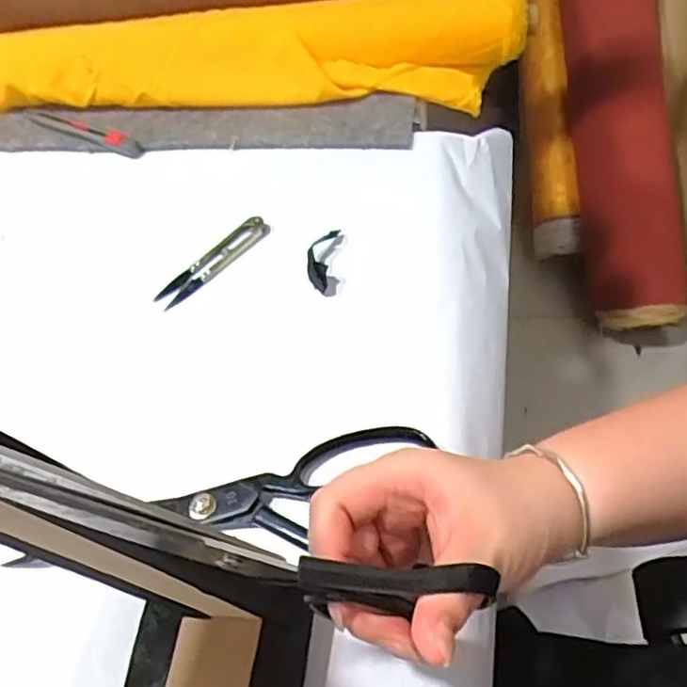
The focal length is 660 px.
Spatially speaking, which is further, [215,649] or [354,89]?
[354,89]

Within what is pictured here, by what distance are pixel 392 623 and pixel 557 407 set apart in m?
1.073

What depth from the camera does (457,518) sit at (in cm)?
28.9

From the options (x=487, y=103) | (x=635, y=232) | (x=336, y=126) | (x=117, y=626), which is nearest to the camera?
(x=117, y=626)

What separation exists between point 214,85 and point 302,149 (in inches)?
4.30

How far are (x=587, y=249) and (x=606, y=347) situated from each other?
0.642ft

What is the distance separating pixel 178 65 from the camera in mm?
582

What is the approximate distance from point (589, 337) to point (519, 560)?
1.107 m

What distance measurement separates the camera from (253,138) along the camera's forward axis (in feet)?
1.867

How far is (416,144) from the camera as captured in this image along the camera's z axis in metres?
0.557

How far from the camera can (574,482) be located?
0.331 metres

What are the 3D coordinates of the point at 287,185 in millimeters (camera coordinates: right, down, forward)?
(-46, -131, 548)

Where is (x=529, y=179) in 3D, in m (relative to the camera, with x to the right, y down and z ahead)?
(0.380, -0.336, 1.352)

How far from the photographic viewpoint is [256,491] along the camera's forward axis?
0.388m

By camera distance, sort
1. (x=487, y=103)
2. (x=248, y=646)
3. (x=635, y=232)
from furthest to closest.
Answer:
(x=487, y=103) > (x=635, y=232) > (x=248, y=646)

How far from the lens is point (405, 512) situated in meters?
0.298

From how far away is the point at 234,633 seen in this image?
0.323m

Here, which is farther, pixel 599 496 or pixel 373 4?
pixel 373 4

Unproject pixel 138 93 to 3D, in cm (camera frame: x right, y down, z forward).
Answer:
(-18.8, -22.9, 60.7)

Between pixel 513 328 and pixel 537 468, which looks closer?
pixel 537 468

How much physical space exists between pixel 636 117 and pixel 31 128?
0.894 metres

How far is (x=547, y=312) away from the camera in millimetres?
1312

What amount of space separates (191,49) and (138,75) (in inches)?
2.43
